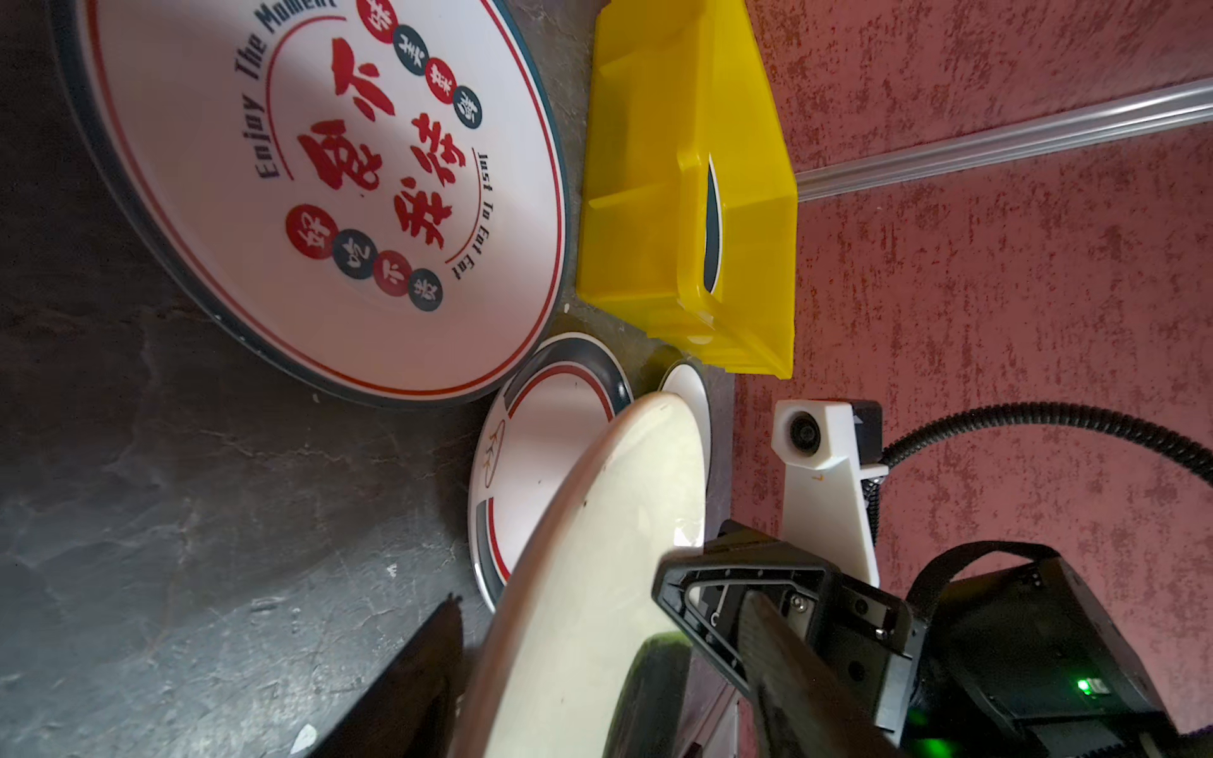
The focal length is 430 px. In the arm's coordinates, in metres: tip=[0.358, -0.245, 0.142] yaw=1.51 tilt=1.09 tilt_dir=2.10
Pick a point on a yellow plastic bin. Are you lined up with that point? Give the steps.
Yellow plastic bin: at (688, 193)
Where the gripper would land if lowered straight down: (303, 528)
Gap right in the image ≈ 0.160 m
Gap up in the image ≈ 0.162 m
Image right, in the arm's axes = (cos(yaw), sin(yaw)) = (cos(1.51), sin(1.51)) = (0.061, 0.998)
Image up, in the arm's axes = (-sin(yaw), cos(yaw)) = (-0.998, 0.061)
Move = gap right · image right + gap up · image up = 0.160 · (0.061, 0.998) + 0.162 · (-0.998, 0.061) = (-0.152, 0.170) m
Goal = tip + move = (0.358, -0.245) + (-0.152, 0.170) = (0.206, -0.075) m
Distance to move = √((-0.152)² + 0.170²) = 0.228 m
Lined up (within 0.02 m)? 0.228 ≥ 0.02, so no
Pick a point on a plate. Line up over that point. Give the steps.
Plate: at (326, 148)
Where the gripper would land if lowered straight down: (303, 528)
Gap right in the image ≈ -0.001 m
Gap up in the image ≈ 0.136 m
Image right, in the arm's axes = (cos(yaw), sin(yaw)) = (cos(1.51), sin(1.51)) = (0.061, 0.998)
Image up, in the arm's axes = (-sin(yaw), cos(yaw)) = (-0.998, 0.061)
Move = gap right · image right + gap up · image up = -0.001 · (0.061, 0.998) + 0.136 · (-0.998, 0.061) = (-0.136, 0.007) m
Goal = tip + move = (0.358, -0.245) + (-0.136, 0.007) = (0.222, -0.238) m
Distance to move = √((-0.136)² + 0.007²) = 0.136 m
Lined up before moving (within 0.02 m)? 0.136 ≥ 0.02, so no
